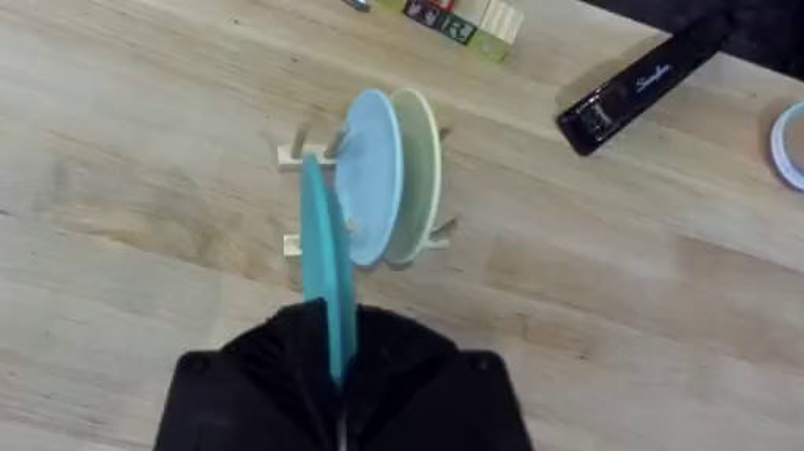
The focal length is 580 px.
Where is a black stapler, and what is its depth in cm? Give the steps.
Location: (636, 85)
Endpoints: (637, 60), (662, 96)
Span in pixels = √((662 - 637)² + (96 - 60)²) = 44 px
Real span ≈ 3.4 cm
Distance = focal length · real span / span in pixels = 580 · 3.4 / 44 = 44.8 cm
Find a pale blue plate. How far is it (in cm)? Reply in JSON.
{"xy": [368, 158], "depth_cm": 37.5}
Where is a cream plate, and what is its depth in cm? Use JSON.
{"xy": [421, 150], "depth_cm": 35.1}
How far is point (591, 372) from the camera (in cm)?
45.9
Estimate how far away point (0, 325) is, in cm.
39.3
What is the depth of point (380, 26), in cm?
47.1
